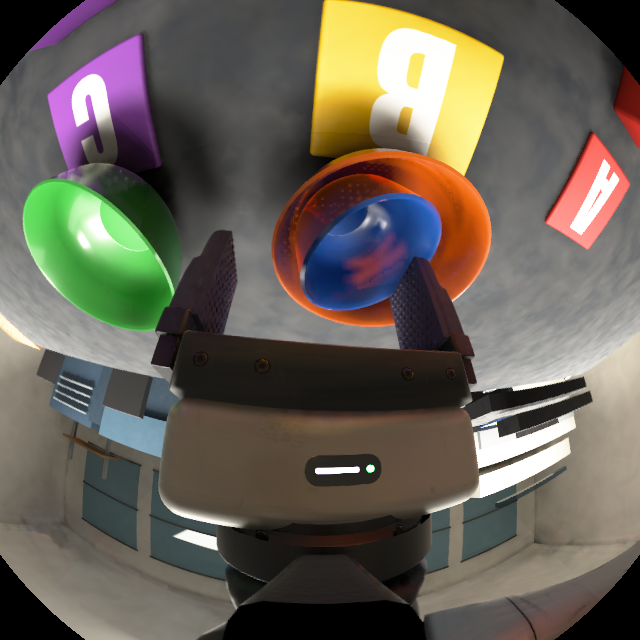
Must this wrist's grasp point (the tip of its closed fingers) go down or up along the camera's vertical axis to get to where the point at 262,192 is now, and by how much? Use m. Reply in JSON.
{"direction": "up", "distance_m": 0.056}

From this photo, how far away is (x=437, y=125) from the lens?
0.299 ft

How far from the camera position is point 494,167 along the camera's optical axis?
108 mm

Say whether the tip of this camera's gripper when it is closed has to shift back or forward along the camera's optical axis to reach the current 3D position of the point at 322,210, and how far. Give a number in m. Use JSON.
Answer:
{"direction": "back", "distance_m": 0.036}

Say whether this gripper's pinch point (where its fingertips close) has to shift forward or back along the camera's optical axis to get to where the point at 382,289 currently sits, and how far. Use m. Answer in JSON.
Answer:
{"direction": "forward", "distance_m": 0.020}

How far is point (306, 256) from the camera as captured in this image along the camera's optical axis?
9.5cm

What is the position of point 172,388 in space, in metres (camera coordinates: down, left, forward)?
(0.018, 0.039, 0.054)

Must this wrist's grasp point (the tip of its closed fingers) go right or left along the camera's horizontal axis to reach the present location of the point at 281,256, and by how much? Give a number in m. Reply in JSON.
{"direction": "left", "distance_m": 0.021}

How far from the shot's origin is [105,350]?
0.386 m

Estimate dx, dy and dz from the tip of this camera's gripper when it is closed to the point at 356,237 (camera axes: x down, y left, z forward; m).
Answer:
(-0.026, -0.023, 0.023)

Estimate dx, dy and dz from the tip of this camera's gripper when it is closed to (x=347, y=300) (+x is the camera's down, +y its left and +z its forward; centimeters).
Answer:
(1.7, -1.6, 1.7)

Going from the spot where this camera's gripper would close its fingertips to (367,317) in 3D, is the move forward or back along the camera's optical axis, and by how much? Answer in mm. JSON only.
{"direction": "forward", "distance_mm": 40}

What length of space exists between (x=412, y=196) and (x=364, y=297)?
0.075 metres

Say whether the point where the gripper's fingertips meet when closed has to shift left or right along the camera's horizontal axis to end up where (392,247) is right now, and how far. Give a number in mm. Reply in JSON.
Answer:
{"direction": "right", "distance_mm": 46}

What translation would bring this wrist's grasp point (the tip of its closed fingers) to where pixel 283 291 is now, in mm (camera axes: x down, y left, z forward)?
(1, 36, 99)

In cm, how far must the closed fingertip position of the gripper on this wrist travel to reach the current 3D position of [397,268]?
5.2

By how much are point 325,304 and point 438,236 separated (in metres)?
0.073

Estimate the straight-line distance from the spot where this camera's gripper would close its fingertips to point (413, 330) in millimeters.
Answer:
59

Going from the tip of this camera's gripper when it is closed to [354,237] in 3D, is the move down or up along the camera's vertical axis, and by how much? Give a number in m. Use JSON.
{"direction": "up", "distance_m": 0.026}

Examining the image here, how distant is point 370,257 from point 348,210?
0.251 feet
